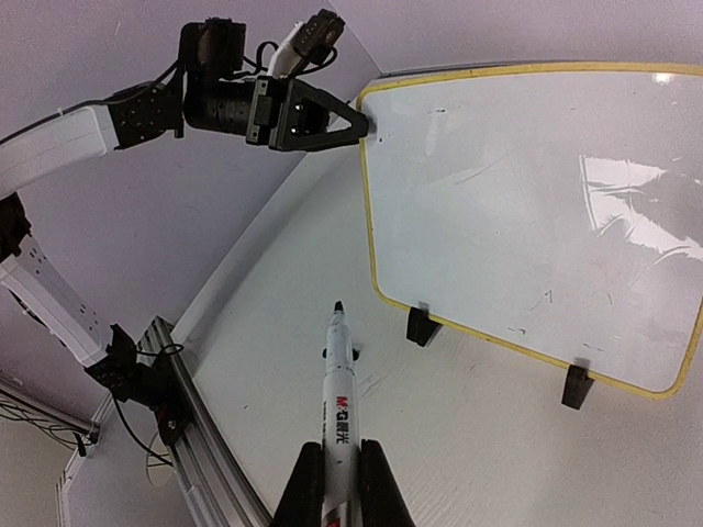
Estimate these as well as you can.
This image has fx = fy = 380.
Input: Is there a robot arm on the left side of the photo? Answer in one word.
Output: Yes
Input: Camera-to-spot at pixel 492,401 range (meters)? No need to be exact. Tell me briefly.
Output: It's roughly 0.29 m from the lens.
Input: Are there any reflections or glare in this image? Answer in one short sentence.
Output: Yes, there is bright glare on the right side of the white board.
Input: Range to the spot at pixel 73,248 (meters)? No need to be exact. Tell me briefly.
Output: Maybe 0.57 m.
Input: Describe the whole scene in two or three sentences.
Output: A gripper at the bottom of the view holds a white marker with a black tip, pointing up over a pale surface. A white board with a yellow border stands at the upper right, and a black and white robot arm reaches in from the left with its gripper at the board's edge. A metal rail and some loose cables are at the lower left.
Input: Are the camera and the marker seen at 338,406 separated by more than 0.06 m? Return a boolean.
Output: True
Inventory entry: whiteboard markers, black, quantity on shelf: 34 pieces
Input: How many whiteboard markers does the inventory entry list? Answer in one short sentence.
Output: The entry lists 34 pieces.
